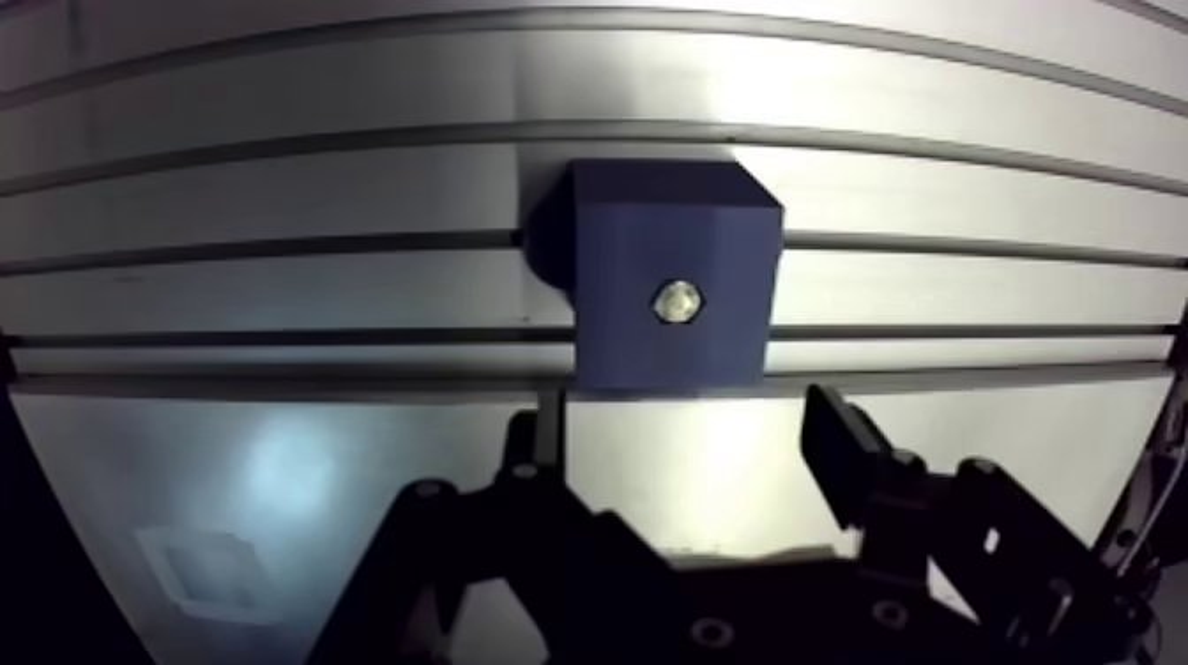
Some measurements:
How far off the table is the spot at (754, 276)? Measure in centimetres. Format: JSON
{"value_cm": 6.9}
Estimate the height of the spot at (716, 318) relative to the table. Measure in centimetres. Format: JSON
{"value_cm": 6.8}
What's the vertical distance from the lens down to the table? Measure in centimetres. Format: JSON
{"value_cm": 29.5}
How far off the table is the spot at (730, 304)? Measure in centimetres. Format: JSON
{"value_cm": 6.8}
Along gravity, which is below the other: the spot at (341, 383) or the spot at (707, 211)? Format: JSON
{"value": "spot at (341, 383)"}
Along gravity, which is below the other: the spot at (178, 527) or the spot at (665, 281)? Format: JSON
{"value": "spot at (178, 527)"}
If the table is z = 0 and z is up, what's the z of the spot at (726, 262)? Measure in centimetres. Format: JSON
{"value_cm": 6.9}
